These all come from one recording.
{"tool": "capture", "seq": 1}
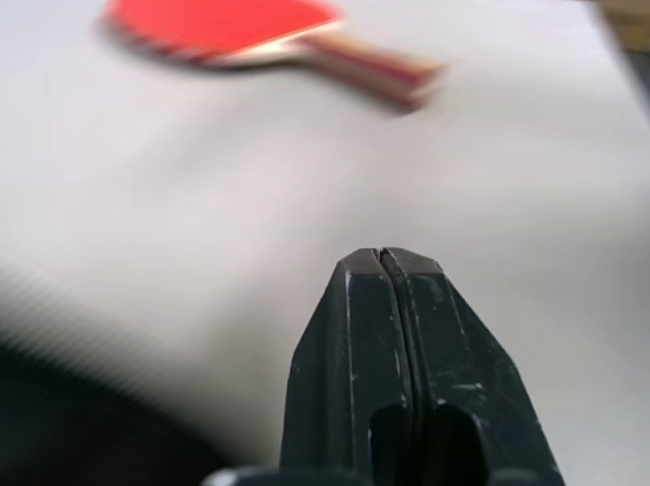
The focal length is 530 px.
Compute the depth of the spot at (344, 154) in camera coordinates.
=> 28.6 cm or so.
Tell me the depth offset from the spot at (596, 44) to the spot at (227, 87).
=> Close to -12.3 cm.
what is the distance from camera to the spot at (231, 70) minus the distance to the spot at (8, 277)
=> 14.5 cm farther.
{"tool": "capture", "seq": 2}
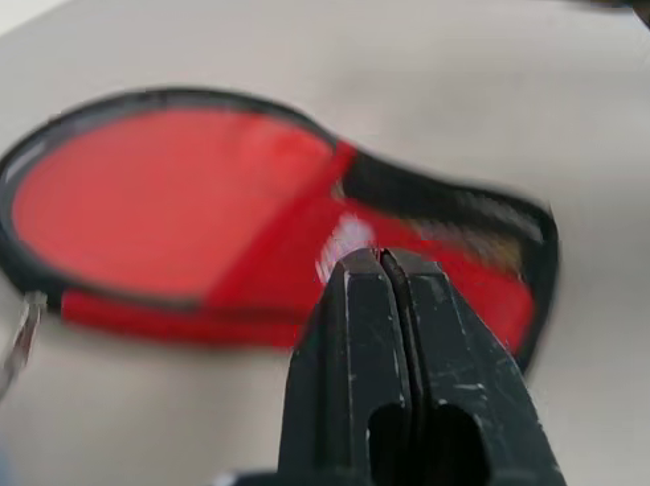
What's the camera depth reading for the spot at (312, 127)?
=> About 31.5 cm.
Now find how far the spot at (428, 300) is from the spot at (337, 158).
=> Around 22.5 cm.
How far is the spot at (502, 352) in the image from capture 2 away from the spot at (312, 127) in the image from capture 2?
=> Around 26.4 cm.
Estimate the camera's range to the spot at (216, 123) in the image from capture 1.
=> About 29.9 cm from the camera.
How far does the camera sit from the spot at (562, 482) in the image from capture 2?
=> About 5.6 cm.
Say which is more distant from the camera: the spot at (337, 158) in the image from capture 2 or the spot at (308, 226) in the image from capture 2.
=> The spot at (337, 158) in the image from capture 2 is further.
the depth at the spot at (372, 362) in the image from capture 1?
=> I'd estimate 6.4 cm.
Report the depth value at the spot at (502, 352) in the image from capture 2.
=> The camera is 6.7 cm from the spot at (502, 352) in the image from capture 2.
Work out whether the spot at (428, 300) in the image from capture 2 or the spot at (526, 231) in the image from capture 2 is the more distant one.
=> The spot at (526, 231) in the image from capture 2, it's more distant.
